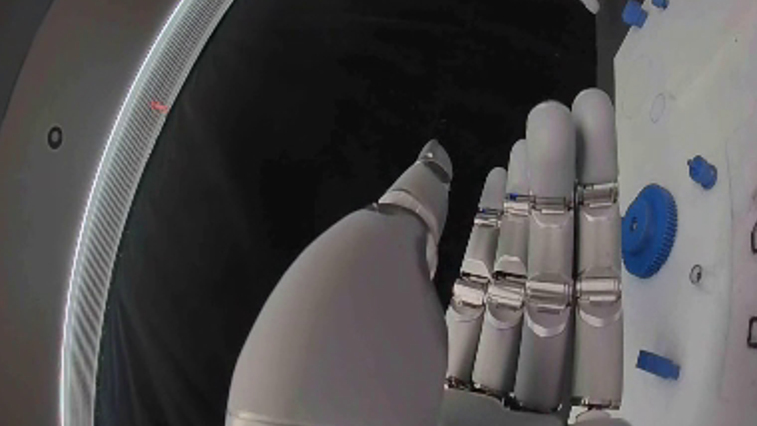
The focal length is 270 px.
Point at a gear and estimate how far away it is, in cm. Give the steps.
Location: (646, 229)
Edges: (649, 184), (649, 277)
Size in the image = 277 − 184 = 93 px
True size ≈ 5.9 cm
Depth = focal length × true size / size in the image = 270 × 5.9 / 93 = 17.1 cm
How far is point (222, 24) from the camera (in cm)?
92.0
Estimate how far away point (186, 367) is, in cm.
59.7
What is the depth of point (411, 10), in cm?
76.4
